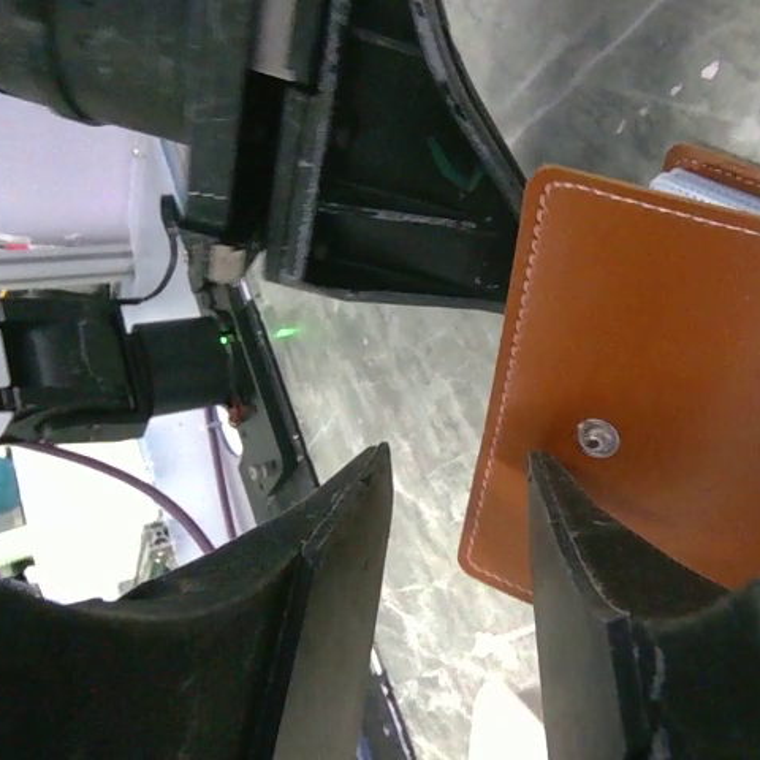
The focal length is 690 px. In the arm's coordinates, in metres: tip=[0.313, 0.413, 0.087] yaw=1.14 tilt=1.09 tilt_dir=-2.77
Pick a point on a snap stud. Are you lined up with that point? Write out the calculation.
Snap stud: pixel (596, 436)
Going straight down, the gripper lands at: (486, 456)
Error right in the image ≈ 0.023 m
Error up in the image ≈ 0.008 m
Image right, in the arm's axes = (cos(yaw), sin(yaw)) = (cos(1.14), sin(1.14)) = (0.418, 0.909)
Image up, in the arm's axes = (-sin(yaw), cos(yaw)) = (-0.909, 0.418)
Move = error right × image right + error up × image up = 0.023 × (0.418, 0.909) + 0.008 × (-0.909, 0.418) = (0.002, 0.024) m
Target = tip + move = (0.313, 0.413) + (0.002, 0.024) = (0.315, 0.437) m
Distance to move = √(0.002² + 0.024²) = 0.024 m
Lined up (within 0.02 m)? 0.024 ≥ 0.02, so no
